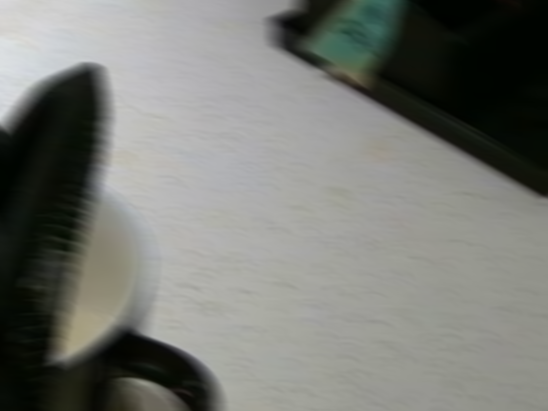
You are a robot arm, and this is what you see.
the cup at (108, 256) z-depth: 268 mm
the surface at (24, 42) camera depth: 504 mm
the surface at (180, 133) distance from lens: 459 mm
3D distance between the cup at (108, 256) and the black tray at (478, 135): 279 mm
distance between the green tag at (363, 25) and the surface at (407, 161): 92 mm
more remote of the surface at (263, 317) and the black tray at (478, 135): The black tray at (478, 135)
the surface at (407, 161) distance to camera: 472 mm
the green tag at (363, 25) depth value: 491 mm
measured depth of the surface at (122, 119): 460 mm
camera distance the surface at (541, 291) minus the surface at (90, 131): 286 mm
